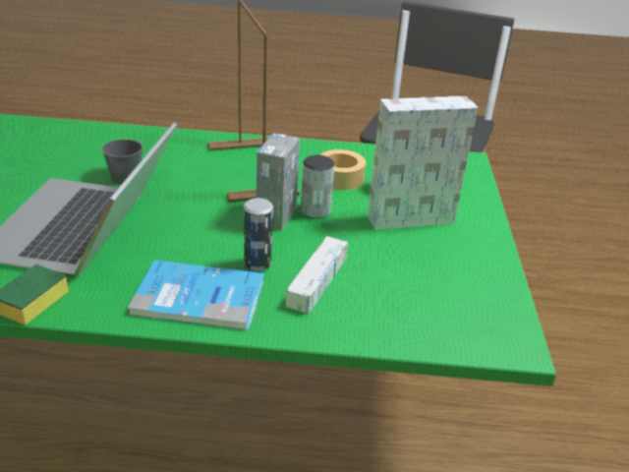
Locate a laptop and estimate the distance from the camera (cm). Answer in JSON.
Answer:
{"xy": [72, 219], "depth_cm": 136.8}

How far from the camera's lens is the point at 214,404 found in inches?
77.67

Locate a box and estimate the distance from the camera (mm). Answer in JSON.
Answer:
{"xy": [420, 160], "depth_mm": 1353}

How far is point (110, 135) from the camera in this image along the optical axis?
5.663ft

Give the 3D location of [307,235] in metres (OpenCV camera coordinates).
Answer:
(-0.015, -0.001, 1.392)

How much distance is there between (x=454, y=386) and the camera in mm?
2086

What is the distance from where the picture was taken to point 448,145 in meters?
1.35

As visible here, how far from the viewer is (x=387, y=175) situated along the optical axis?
1355 millimetres

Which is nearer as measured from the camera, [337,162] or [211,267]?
[211,267]

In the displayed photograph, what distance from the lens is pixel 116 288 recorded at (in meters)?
1.21

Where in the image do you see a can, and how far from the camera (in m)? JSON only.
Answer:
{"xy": [257, 234], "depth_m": 1.227}

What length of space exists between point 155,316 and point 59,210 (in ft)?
1.30

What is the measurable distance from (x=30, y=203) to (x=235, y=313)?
1.843 feet

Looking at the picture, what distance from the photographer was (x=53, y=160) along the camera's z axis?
1597 millimetres

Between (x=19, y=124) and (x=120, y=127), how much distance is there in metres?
0.26

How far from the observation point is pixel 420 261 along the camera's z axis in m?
1.34

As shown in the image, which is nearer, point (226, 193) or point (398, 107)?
point (398, 107)

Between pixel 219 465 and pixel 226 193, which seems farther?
pixel 219 465

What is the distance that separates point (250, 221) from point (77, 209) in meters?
0.42

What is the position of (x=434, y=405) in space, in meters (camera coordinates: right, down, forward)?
(0.357, 0.503, 2.017)
